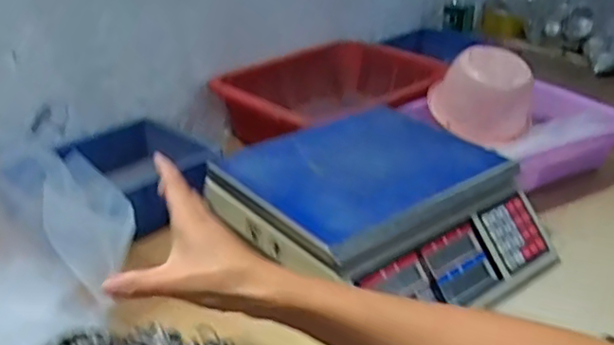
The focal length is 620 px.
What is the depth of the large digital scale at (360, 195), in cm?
71.1
